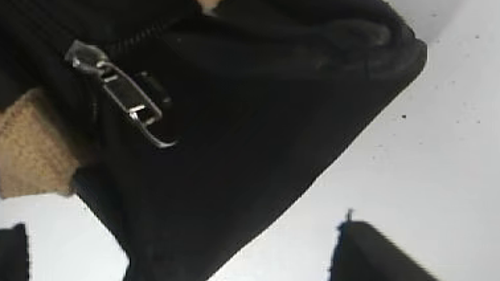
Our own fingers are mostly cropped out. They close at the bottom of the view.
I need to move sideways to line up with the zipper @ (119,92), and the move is 0.015 metres left.
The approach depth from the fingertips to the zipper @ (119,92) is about 0.065 metres.
